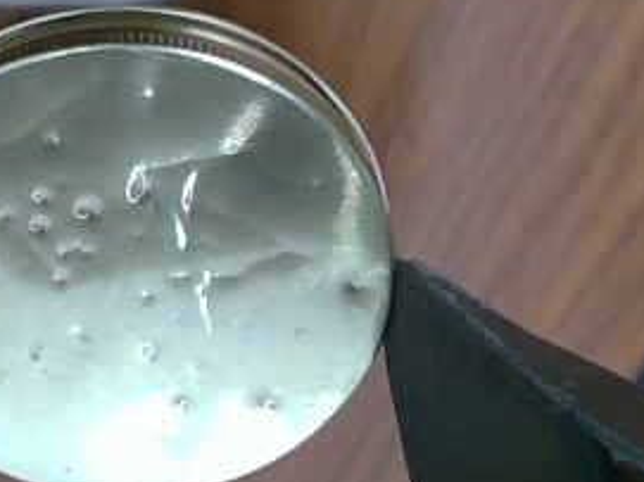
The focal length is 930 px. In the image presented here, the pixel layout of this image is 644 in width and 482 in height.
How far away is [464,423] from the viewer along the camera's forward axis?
115 millimetres

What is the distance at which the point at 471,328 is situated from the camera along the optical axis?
11.5 cm

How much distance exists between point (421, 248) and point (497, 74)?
3.7 cm

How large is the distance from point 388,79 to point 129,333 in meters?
0.066

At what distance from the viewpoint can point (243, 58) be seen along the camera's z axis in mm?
118

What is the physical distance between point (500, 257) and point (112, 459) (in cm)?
8.7

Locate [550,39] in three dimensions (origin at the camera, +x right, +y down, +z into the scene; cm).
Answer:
(3.9, -3.5, 16.6)

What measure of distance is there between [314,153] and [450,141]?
2.19 inches

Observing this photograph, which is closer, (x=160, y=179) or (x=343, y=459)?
(x=160, y=179)

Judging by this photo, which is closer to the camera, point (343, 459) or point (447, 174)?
point (447, 174)

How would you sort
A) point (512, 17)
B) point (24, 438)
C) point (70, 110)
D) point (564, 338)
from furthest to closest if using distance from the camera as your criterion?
1. point (564, 338)
2. point (512, 17)
3. point (24, 438)
4. point (70, 110)

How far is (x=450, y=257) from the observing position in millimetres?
187

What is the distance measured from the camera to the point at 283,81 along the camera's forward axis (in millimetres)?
120

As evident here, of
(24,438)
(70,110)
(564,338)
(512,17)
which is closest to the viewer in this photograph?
(70,110)

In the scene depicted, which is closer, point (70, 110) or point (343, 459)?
point (70, 110)

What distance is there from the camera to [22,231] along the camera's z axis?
0.122m

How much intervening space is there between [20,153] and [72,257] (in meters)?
0.017

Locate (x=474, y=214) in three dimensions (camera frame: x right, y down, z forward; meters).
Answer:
(0.028, -0.005, 0.183)

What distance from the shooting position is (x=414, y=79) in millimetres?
165

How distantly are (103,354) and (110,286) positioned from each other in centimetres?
1.1

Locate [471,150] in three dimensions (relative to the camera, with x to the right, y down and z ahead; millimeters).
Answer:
(27, -17, 175)

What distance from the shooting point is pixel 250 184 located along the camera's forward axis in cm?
12.4

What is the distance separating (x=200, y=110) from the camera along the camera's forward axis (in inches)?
4.65
